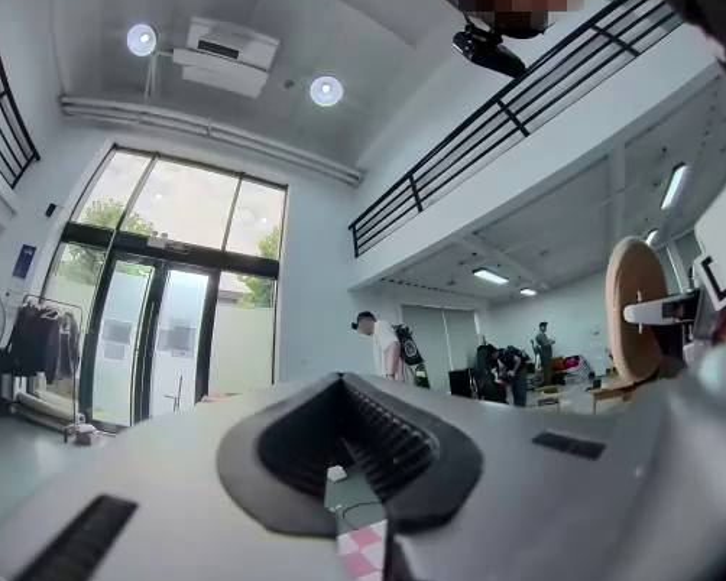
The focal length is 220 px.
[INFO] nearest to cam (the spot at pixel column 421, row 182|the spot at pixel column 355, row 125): spot at pixel column 421, row 182
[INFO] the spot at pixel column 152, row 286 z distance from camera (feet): 7
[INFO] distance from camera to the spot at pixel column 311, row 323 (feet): 11
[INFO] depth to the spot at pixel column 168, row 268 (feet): 8
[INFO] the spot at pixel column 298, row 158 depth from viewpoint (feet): 12
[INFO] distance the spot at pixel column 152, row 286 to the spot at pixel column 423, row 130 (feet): 15
